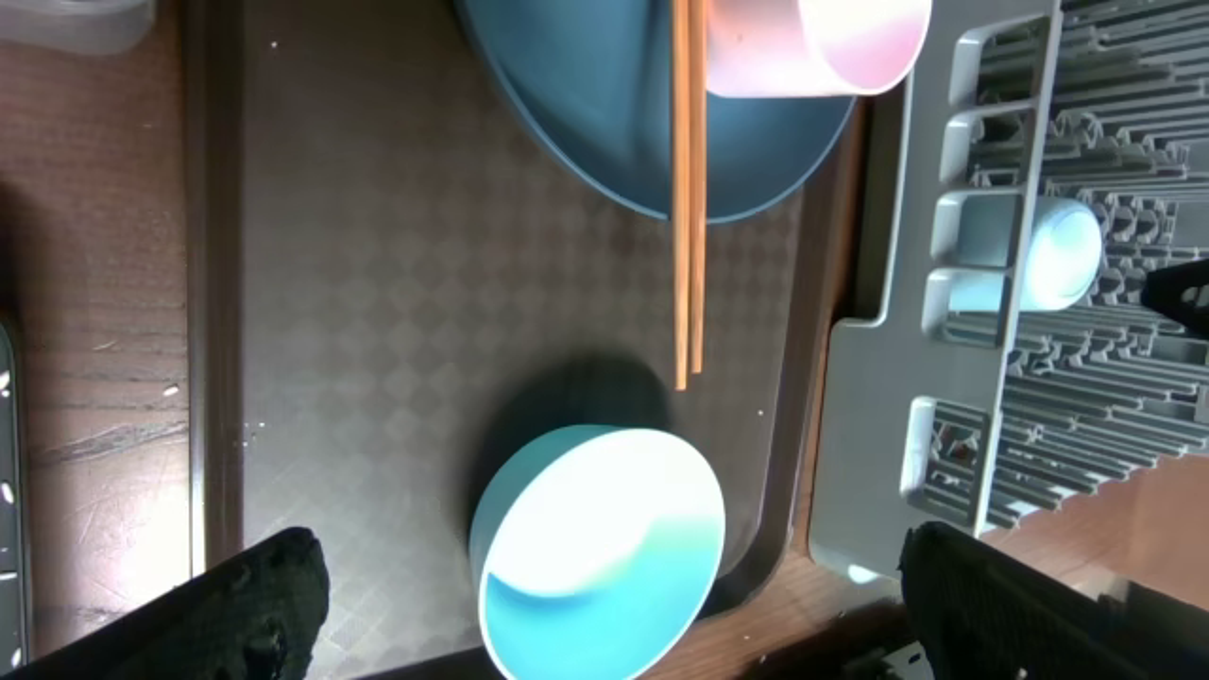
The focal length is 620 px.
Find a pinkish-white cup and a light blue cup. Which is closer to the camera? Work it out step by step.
Pinkish-white cup: at (796, 48), depth ≈ 21.8 cm
Light blue cup: at (597, 527), depth ≈ 30.5 cm
Comparison: 21.8 < 30.5
Closer: pinkish-white cup
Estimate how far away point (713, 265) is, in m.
0.319
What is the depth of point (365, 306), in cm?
23.2
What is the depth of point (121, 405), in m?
0.199
